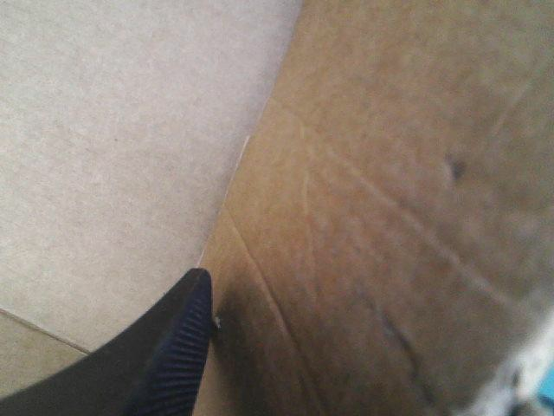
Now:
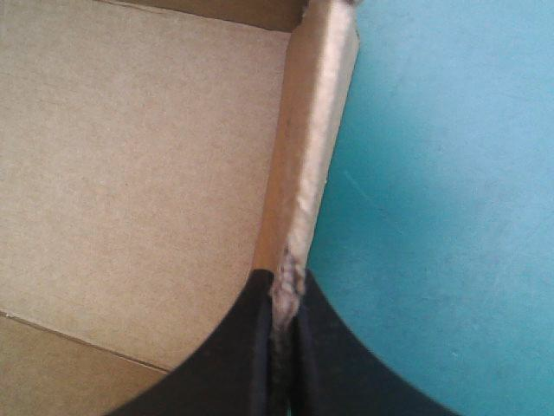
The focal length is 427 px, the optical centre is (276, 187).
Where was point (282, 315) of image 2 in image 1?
moved
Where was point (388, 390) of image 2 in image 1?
on the gripper
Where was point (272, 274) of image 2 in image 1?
on the gripper
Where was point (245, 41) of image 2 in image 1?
out of view
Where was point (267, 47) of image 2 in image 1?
out of view
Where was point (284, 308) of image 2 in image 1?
moved
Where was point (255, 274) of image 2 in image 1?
on the gripper
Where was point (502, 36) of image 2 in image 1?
out of view
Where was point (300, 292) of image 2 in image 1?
on the gripper
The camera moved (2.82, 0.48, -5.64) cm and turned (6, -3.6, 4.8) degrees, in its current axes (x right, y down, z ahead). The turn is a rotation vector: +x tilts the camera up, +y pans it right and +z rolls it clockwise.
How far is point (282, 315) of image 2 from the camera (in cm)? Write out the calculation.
Match in image 1: it moved, so can't triangulate
Depth ≈ 9.8 cm
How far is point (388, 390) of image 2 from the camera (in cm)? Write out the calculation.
Match in image 1: it moves with the camera, so can't triangulate
Depth ≈ 6.6 cm
